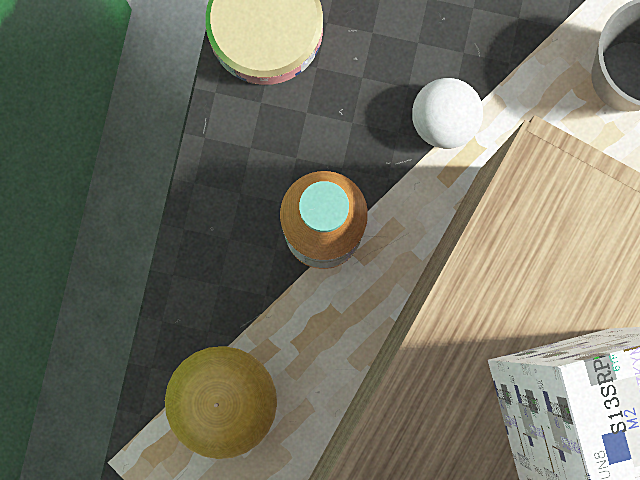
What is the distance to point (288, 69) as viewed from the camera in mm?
914

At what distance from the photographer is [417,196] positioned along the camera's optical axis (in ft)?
3.079

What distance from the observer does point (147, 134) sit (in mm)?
1675

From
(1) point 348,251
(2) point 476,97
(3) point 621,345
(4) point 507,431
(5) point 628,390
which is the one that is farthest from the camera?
(2) point 476,97

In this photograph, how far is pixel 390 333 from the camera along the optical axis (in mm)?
908

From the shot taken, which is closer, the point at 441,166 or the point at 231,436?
the point at 231,436

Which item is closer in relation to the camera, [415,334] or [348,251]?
[415,334]

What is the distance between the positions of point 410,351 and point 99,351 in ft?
3.264

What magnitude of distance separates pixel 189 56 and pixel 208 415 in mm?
909

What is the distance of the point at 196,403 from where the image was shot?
856mm

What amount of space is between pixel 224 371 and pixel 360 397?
0.096 m

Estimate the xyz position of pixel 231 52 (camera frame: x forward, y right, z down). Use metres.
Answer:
(0.912, -0.063, -0.134)

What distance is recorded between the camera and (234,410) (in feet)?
2.806

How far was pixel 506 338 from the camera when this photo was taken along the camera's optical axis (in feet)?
2.361

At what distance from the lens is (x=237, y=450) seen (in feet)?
2.854

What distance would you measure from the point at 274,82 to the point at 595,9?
246 mm

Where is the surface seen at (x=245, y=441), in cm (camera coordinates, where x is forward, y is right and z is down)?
(86.6, -5.1, 13.7)
